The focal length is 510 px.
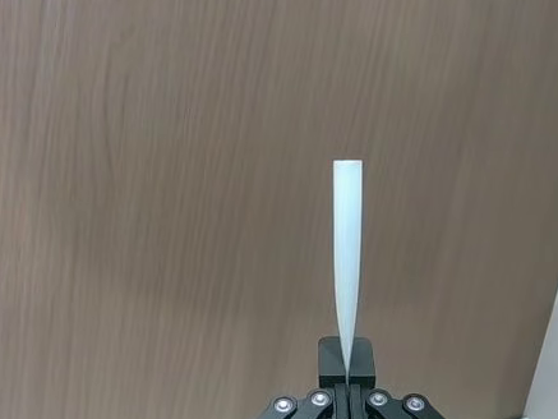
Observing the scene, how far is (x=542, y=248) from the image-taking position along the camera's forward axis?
66.3 centimetres

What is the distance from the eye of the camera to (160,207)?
0.35 meters

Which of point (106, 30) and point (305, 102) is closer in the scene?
point (106, 30)

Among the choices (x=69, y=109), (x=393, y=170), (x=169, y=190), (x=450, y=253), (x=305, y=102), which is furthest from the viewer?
(x=450, y=253)

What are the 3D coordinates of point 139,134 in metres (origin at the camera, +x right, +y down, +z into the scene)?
(-0.087, -0.047, 0.329)

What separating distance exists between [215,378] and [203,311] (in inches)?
2.39

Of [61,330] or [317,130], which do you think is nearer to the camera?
[61,330]

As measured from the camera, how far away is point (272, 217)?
0.40 m

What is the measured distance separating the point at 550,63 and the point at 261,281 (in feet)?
1.44

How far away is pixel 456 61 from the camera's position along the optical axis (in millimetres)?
481

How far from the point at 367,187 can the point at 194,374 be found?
0.21 meters

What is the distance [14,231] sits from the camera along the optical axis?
299 millimetres

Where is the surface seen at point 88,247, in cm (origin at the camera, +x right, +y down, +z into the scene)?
(-11.7, 2.4, 32.4)

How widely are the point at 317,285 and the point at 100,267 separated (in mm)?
186

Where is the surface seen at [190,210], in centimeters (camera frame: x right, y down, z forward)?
(-6.1, 0.1, 35.9)

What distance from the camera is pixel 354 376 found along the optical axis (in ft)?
0.53

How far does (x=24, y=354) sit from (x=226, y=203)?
0.521ft

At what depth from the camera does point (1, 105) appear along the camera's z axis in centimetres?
28.5

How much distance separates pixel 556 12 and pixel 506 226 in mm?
253

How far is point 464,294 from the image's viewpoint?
0.58m

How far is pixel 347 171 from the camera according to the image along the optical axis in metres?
0.17

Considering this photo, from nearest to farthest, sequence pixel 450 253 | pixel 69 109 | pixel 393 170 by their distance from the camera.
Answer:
pixel 69 109, pixel 393 170, pixel 450 253

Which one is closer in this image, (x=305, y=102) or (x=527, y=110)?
(x=305, y=102)
